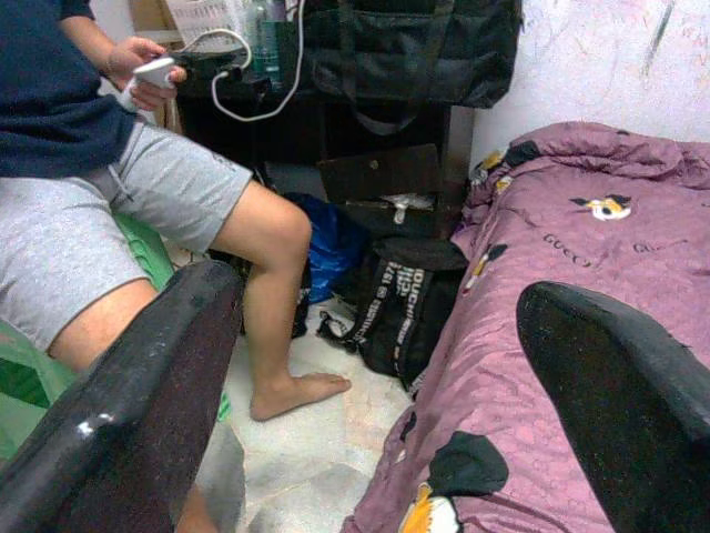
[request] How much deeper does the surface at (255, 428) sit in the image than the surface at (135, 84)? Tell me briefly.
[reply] Looks like 31.0 centimeters.
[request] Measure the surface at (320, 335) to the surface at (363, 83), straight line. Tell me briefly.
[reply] The distance is about 71.1 centimeters.
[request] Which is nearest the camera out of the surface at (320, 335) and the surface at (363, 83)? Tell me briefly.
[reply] It's the surface at (363, 83).
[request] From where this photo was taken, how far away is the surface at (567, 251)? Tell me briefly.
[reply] Roughly 84.6 centimeters from the viewpoint.
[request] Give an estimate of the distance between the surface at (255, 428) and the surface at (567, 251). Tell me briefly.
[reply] I'd say 77.9 centimeters.
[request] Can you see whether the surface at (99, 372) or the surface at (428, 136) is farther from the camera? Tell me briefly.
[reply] The surface at (428, 136) is farther.
